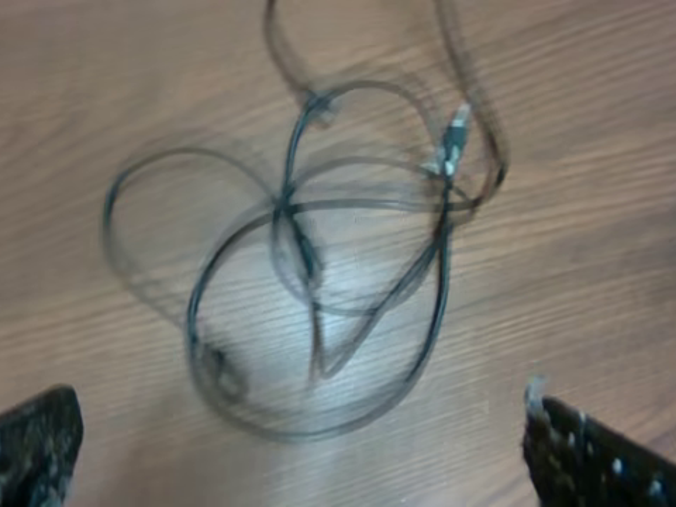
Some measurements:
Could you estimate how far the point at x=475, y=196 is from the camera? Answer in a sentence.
I'd estimate 0.308 m.
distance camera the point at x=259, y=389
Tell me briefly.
Roughly 0.254 m.
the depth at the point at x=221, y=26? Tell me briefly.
About 0.323 m.
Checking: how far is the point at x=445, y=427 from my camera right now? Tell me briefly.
0.262 m from the camera.
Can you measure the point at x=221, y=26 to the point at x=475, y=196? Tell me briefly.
approx 0.215 m
